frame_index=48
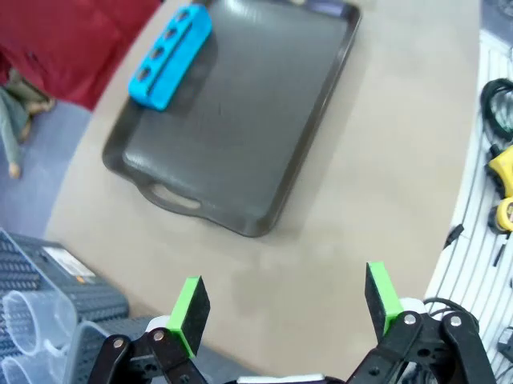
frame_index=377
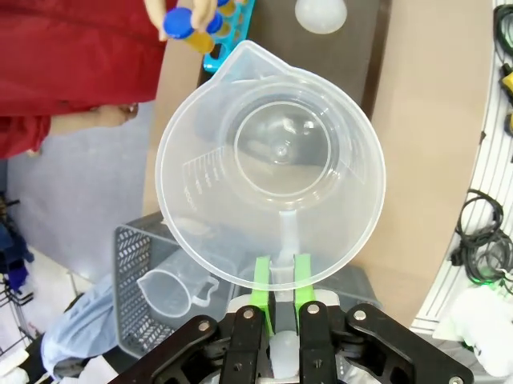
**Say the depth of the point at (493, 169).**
~52.4 centimeters

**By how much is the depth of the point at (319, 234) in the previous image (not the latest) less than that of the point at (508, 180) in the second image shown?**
15.8 centimeters

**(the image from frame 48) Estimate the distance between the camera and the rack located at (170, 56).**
~38.1 centimeters

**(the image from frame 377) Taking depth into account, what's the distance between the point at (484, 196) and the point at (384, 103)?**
~36.2 centimeters

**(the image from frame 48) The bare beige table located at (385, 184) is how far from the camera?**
~35.4 centimeters

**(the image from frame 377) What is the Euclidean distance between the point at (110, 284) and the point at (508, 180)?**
~178.4 centimeters

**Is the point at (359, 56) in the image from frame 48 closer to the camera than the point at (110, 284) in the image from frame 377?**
Yes

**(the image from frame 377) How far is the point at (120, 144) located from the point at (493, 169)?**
~174.3 centimeters

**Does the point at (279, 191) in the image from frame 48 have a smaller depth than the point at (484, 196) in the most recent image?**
Yes

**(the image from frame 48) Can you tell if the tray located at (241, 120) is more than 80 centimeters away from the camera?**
No

